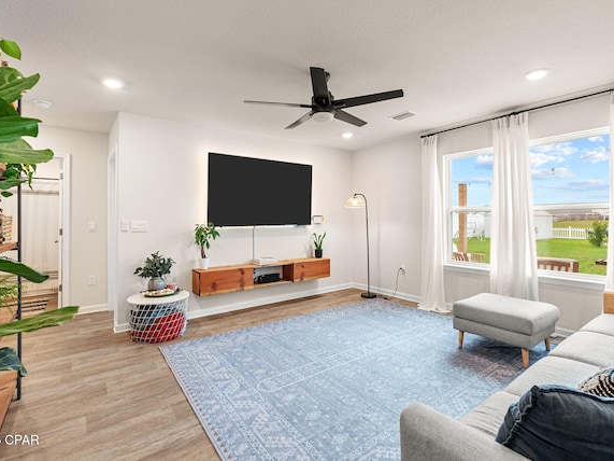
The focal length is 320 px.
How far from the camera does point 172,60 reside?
8.28 feet

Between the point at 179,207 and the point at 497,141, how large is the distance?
391 cm

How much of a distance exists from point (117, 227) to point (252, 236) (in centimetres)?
170

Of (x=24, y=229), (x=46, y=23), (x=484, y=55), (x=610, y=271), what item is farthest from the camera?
(x=24, y=229)

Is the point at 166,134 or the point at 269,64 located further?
the point at 166,134

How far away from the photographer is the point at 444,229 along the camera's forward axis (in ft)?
14.8

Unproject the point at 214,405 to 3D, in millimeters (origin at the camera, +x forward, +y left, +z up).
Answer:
(2182, 624, -1179)

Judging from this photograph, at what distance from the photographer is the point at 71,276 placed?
427 centimetres

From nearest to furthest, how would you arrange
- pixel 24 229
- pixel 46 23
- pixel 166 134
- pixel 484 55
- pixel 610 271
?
1. pixel 46 23
2. pixel 484 55
3. pixel 610 271
4. pixel 166 134
5. pixel 24 229

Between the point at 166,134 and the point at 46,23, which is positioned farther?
the point at 166,134

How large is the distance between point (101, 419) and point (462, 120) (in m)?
4.64

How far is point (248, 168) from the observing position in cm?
447

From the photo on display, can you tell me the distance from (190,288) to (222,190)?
1.32 meters

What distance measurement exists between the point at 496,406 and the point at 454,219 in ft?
11.5

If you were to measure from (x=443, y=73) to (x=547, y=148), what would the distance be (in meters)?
1.80

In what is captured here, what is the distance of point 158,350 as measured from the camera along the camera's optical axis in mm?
3108

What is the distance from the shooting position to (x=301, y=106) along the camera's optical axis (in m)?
2.69

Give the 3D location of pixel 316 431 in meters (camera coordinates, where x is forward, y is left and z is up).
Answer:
(1.92, -0.06, -1.19)

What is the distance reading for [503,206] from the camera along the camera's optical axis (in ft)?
12.3

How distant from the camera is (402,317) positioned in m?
4.10

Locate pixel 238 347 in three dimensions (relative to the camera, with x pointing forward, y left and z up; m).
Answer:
(3.16, 0.67, -1.14)

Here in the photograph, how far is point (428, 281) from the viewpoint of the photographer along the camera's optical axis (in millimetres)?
4497
